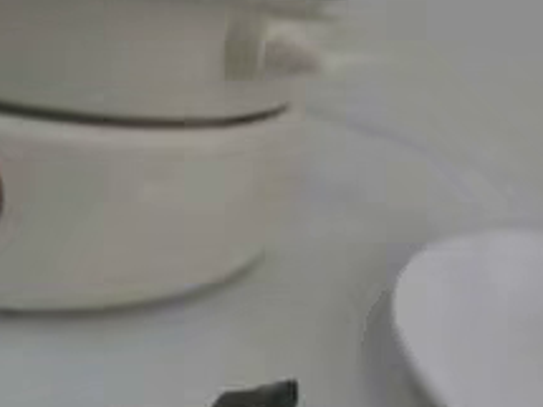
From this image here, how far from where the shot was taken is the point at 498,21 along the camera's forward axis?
0.701 m

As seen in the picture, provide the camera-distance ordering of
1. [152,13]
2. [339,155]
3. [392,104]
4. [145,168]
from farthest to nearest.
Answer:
[392,104] > [339,155] > [145,168] > [152,13]

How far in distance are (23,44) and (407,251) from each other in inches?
11.16

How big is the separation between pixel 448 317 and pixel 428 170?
31.0 cm

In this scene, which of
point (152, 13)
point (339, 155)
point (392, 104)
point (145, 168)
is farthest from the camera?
point (392, 104)

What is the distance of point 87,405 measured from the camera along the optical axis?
0.324 meters

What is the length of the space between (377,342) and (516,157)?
37.5 cm

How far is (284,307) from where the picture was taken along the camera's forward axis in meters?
0.423

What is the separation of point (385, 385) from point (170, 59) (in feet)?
0.549

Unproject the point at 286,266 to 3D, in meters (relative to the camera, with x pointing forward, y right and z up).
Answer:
(0.469, 0.010, -0.035)

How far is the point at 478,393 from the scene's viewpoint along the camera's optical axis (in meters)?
0.353

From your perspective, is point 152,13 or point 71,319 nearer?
point 152,13

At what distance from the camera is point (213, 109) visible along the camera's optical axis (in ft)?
1.187

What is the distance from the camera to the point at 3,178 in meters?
0.330

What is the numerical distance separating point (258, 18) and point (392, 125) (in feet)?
1.390

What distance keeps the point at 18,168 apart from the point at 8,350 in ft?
0.241

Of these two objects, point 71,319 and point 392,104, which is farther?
point 392,104

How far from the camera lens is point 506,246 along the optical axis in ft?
1.596

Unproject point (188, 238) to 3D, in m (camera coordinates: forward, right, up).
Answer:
(0.381, -0.034, -0.015)

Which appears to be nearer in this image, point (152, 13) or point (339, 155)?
point (152, 13)

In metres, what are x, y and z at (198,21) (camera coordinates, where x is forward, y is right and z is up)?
(0.332, -0.026, 0.070)

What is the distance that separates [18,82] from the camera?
32.0cm

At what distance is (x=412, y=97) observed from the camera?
742 mm
